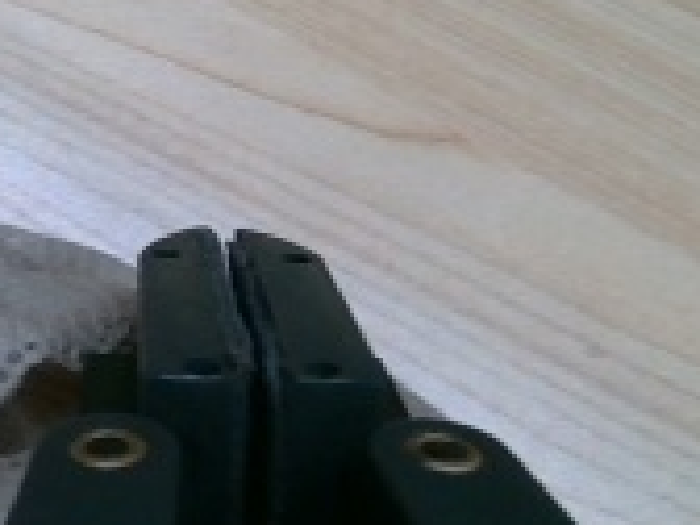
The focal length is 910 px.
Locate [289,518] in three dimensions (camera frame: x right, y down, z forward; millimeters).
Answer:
(-5, 22, 79)

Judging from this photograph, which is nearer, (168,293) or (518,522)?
(518,522)

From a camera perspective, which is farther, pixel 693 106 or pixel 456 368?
pixel 693 106

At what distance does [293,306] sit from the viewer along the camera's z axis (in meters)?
0.091

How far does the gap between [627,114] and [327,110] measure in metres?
0.058

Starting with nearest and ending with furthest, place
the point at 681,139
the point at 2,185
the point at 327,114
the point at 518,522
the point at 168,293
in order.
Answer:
the point at 518,522
the point at 168,293
the point at 2,185
the point at 327,114
the point at 681,139

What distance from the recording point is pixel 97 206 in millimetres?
143

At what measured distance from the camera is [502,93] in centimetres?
17.8

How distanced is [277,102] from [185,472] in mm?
102

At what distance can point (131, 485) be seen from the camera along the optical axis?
0.064 meters

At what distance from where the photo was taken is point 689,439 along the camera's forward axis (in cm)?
16.0

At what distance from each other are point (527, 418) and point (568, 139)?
5.5 centimetres

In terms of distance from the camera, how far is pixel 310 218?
155 mm

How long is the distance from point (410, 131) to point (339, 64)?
0.018m

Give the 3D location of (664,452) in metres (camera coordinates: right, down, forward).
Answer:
(0.048, 0.030, 0.158)

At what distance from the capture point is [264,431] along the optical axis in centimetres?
8.1

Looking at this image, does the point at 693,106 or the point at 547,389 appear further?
the point at 693,106

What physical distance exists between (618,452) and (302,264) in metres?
0.078

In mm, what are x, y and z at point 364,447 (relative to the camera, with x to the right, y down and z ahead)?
(1, 15, 74)

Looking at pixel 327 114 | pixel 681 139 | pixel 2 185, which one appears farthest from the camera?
pixel 681 139

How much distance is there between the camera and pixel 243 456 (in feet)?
0.265

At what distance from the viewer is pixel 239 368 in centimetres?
8.0
